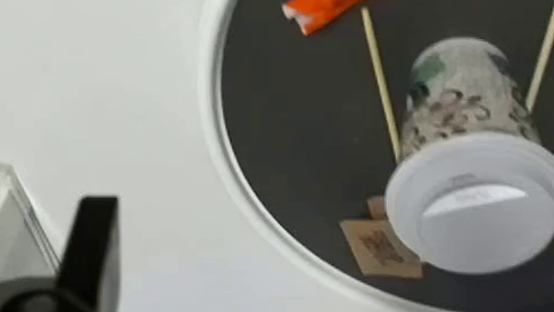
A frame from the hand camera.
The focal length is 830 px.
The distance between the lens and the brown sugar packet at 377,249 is 627 mm.
